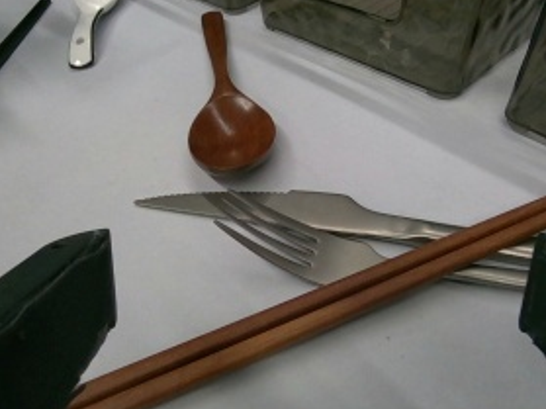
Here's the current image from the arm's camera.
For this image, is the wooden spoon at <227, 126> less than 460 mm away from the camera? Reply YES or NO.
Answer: YES
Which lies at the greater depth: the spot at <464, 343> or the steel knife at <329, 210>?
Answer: the steel knife at <329, 210>
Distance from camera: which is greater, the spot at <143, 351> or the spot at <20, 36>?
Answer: the spot at <20, 36>
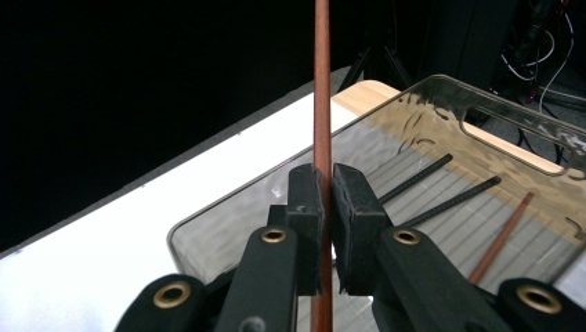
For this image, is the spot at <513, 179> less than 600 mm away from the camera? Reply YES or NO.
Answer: YES
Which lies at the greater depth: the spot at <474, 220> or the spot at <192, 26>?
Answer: the spot at <192, 26>
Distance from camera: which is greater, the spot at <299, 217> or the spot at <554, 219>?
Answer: the spot at <554, 219>
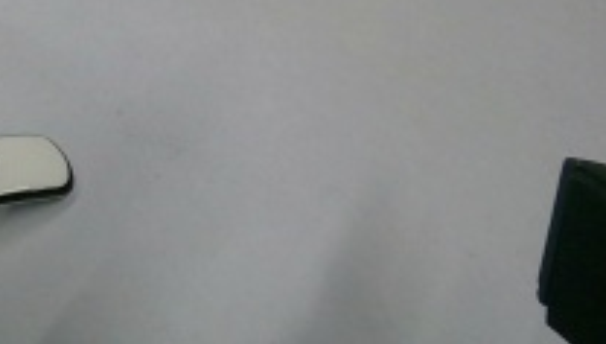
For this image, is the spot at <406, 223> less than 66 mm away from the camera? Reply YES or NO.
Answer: NO
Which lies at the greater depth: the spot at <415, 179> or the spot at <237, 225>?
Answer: the spot at <415, 179>
